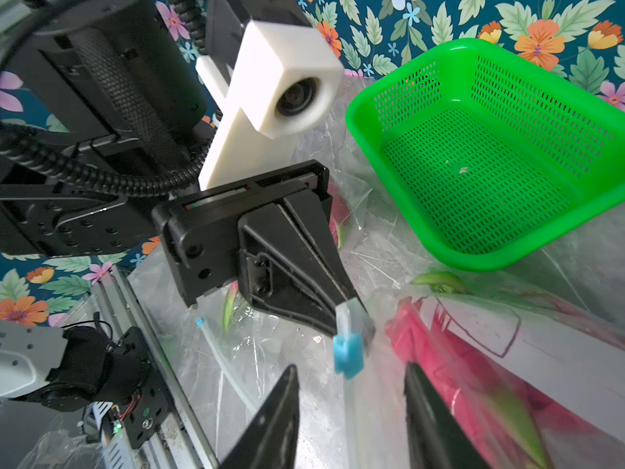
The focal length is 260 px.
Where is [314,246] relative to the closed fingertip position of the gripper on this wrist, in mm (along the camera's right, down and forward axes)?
(-11, -44, 31)

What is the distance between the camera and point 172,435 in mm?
426

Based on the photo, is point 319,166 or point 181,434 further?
point 181,434

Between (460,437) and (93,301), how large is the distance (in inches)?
32.05

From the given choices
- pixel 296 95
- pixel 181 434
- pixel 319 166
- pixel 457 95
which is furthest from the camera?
pixel 457 95

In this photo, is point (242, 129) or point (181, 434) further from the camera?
point (181, 434)

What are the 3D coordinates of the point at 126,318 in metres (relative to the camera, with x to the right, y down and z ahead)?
(-0.382, 0.162, 0.604)

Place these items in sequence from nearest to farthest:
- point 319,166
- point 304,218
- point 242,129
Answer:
point 242,129
point 304,218
point 319,166

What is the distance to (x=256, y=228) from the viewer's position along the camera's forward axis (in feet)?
0.416

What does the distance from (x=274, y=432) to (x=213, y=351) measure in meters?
0.441

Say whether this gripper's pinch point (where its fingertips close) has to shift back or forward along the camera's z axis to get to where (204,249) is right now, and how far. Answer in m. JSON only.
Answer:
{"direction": "forward", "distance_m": 0.032}

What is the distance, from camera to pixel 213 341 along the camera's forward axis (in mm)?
471

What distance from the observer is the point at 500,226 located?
0.346m

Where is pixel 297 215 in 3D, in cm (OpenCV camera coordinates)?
(-0.6, -0.9, 13.4)

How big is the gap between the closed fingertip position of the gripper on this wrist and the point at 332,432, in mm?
296

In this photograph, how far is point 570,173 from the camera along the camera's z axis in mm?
323

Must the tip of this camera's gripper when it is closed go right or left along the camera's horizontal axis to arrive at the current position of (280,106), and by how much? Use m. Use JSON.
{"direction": "left", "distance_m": 0.023}

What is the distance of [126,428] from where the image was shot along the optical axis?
0.456m

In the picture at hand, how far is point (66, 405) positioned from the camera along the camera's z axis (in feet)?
1.315

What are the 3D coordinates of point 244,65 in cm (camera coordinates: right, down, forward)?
(-2.1, -5.1, 8.7)

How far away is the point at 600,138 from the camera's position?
273 millimetres

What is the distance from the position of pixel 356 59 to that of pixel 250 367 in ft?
2.235

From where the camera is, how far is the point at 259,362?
1.373 feet

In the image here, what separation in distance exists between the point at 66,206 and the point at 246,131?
0.140 metres

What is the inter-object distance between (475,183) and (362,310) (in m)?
0.385

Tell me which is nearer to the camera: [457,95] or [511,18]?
[511,18]
